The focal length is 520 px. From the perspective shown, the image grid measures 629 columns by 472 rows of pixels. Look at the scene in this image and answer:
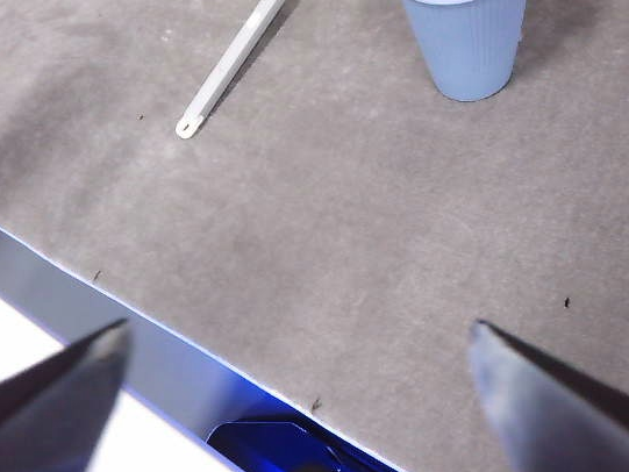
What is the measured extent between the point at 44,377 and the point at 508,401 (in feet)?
0.272

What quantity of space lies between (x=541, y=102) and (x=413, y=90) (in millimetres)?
92

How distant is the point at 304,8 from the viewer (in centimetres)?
48.3

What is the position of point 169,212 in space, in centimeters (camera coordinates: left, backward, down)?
(12.2, -43.7, -2.0)

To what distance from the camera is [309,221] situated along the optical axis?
0.390 meters

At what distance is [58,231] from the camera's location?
0.470 metres

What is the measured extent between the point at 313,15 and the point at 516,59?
187mm

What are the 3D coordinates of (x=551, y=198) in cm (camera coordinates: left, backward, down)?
(-15.1, -33.8, -2.4)

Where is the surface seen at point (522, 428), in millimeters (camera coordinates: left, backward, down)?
(-38, -97, 35)

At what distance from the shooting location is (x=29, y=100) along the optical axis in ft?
1.847

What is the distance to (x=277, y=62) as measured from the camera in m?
0.467

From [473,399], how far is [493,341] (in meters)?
0.221

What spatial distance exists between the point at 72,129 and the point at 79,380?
1.615 ft

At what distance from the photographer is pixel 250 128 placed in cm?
44.6

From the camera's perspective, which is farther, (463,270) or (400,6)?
(400,6)

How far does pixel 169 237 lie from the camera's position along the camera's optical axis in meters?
0.426

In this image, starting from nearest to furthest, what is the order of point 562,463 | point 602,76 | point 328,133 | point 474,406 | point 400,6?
1. point 562,463
2. point 474,406
3. point 602,76
4. point 328,133
5. point 400,6

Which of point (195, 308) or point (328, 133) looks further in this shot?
point (328, 133)

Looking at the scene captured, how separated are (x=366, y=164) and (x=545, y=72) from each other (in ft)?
0.461

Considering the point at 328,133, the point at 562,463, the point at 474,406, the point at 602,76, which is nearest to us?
the point at 562,463

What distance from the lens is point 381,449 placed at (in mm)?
311

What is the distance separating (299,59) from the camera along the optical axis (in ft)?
1.508

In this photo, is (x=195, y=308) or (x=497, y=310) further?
(x=195, y=308)
